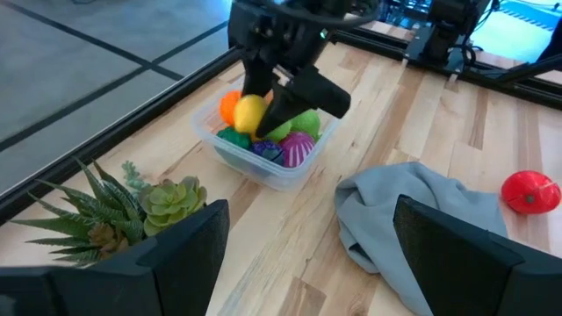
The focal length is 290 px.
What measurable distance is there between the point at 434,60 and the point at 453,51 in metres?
0.075

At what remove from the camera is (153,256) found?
2.48 inches

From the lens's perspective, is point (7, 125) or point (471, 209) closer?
point (471, 209)

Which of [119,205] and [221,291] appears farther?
[221,291]

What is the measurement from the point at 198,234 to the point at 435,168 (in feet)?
1.433

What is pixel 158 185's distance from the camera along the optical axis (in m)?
0.285

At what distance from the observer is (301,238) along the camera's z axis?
0.341 m

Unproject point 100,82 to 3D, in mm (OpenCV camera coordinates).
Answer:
(-1266, -545, 1948)

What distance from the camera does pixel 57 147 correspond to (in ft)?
5.022

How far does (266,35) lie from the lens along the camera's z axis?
0.898 feet

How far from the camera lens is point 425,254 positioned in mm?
86

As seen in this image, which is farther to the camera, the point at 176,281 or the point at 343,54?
the point at 343,54

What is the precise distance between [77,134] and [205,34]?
142.9 cm

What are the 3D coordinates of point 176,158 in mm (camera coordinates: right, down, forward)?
(-156, -4, 412)

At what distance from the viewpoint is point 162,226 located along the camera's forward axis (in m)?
0.262

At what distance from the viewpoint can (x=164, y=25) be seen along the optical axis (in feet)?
8.533

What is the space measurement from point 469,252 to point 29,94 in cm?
246.4

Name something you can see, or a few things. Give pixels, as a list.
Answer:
- clear tupperware (211, 132)
